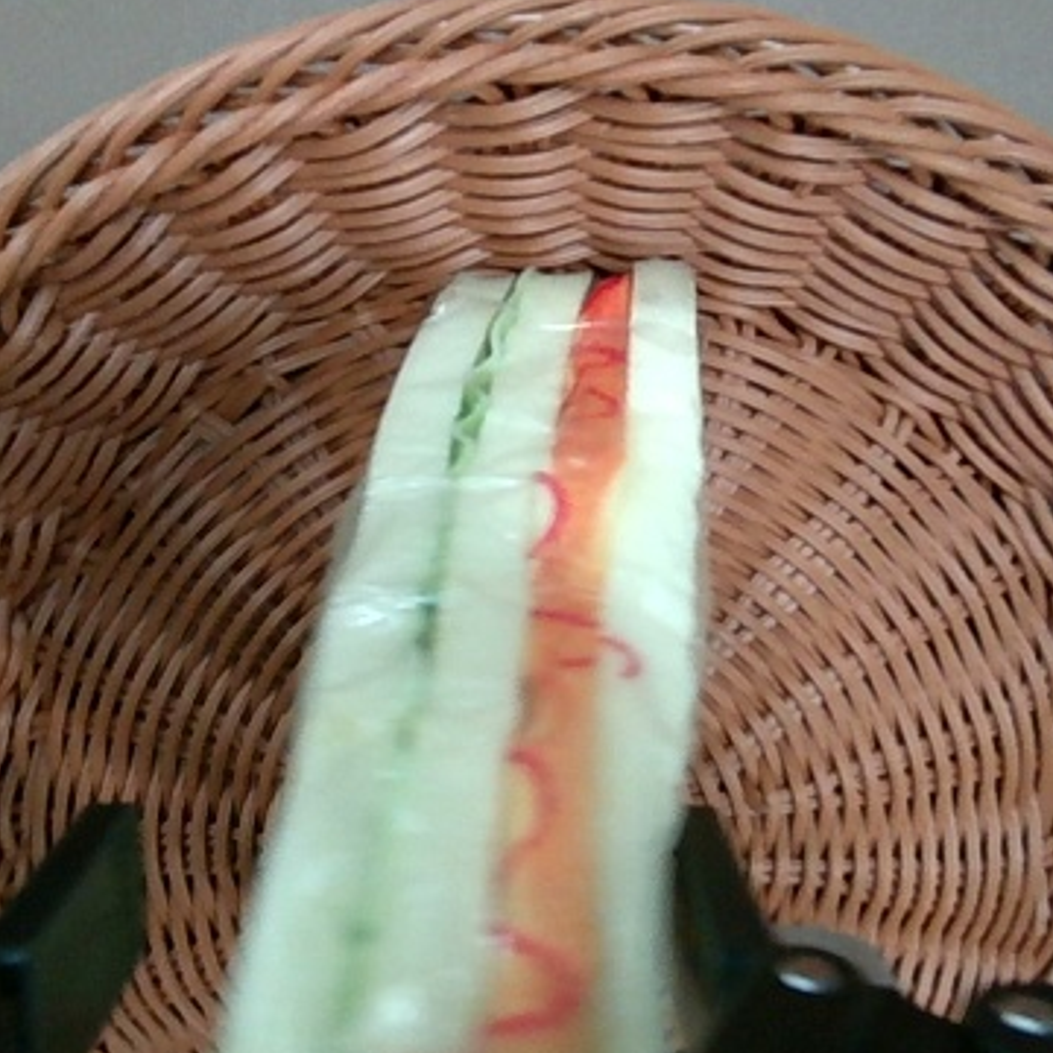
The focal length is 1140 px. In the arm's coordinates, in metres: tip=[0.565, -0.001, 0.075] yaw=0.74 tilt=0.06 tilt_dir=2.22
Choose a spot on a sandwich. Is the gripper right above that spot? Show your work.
Sandwich: at (501, 729)
Going straight down, the gripper lands at: (409, 843)
Gap right in the picture ≈ 0.012 m
Gap up in the picture ≈ 0.021 m
Picture right, in the arm's axes = (cos(yaw), sin(yaw)) = (cos(0.74), sin(0.74)) = (0.738, 0.674)
Picture up, in the arm's axes = (-sin(yaw), cos(yaw)) = (-0.674, 0.738)
Move = gap right × picture right + gap up × picture up = 0.012 × (0.738, 0.674) + 0.021 × (-0.674, 0.738) = (-0.005, 0.024) m
Target = tip + move = (0.565, -0.001) + (-0.005, 0.024) = (0.560, 0.023) m
Length of the move = √((-0.005)² + 0.024²) = 0.025 m
Lined up (within 0.02 m)? 0.025 ≥ 0.02, so no
